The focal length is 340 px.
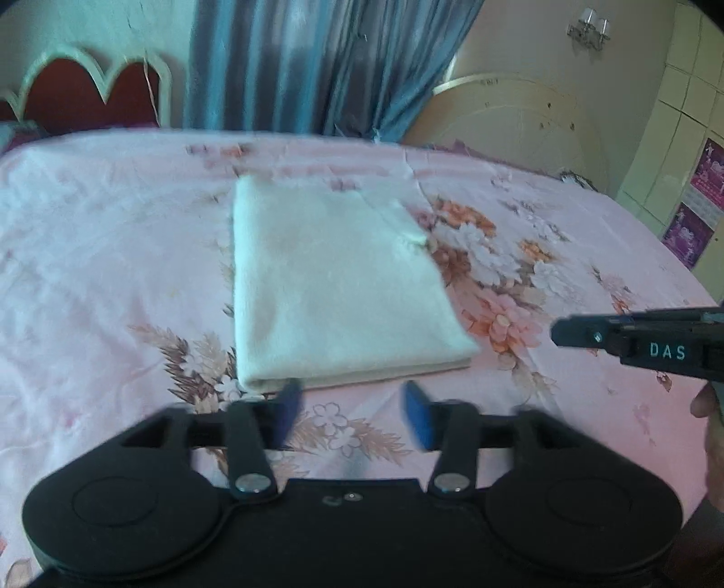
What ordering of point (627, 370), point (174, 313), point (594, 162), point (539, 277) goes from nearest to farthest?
point (174, 313) < point (627, 370) < point (539, 277) < point (594, 162)

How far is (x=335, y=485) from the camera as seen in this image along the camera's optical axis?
6.2 cm

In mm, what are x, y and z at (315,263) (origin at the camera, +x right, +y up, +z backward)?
(-33, 37, -284)

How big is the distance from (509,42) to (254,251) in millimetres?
2076

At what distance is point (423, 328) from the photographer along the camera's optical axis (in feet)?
0.876

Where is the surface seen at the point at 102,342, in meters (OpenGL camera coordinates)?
(-0.199, -0.028, -0.210)

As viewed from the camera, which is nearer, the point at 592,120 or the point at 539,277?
the point at 539,277

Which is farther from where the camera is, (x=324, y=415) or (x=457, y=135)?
(x=457, y=135)

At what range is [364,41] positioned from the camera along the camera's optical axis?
1.277m

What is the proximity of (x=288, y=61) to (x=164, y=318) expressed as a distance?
1.617 metres

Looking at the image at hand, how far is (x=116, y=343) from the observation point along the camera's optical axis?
0.703ft

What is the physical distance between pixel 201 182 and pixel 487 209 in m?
0.475

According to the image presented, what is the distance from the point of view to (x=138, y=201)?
36.1cm

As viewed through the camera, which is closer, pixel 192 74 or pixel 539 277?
pixel 539 277

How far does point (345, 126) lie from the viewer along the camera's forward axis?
1.585 metres

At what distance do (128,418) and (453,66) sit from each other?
200.8cm

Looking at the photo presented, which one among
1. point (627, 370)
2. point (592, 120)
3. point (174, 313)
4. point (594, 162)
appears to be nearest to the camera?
point (174, 313)

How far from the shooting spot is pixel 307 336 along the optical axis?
0.236 meters

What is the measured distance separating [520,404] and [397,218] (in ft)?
0.768

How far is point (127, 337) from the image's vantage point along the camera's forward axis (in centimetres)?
22.1

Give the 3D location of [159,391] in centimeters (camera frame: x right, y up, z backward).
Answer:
(-13.3, -5.8, -19.7)

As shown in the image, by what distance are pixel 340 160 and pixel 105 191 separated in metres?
0.399

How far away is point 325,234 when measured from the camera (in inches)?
12.37
